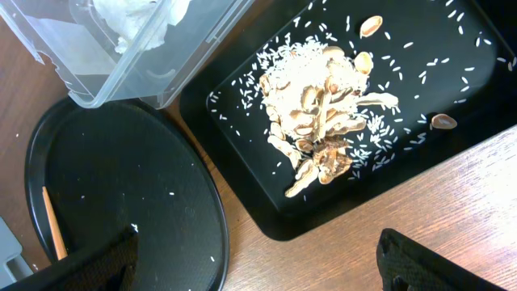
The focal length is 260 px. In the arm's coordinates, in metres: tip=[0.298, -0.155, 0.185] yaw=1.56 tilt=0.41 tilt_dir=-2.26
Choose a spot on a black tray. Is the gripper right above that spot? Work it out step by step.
Black tray: pixel (245, 157)
Spot straight below the gripper: (313, 153)
Offset right in the image: about -0.079 m
Offset up in the image: about -0.014 m
Image right, in the arm's axes = (cos(yaw), sin(yaw)) = (cos(1.56), sin(1.56)) = (0.011, 1.000)
Image up, in the arm's axes = (-sin(yaw), cos(yaw)) = (-1.000, 0.011)
Move = offset right * image right + offset up * image up = -0.079 * (0.011, 1.000) + (-0.014) * (-1.000, 0.011) = (0.013, -0.079) m
Target = tip + move = (0.298, -0.155) + (0.013, -0.079) = (0.311, -0.234) m
Length of the move = sqrt(0.013^2 + (-0.079)^2) = 0.080 m
Lined up (within 0.02 m)? 0.080 >= 0.02, so no
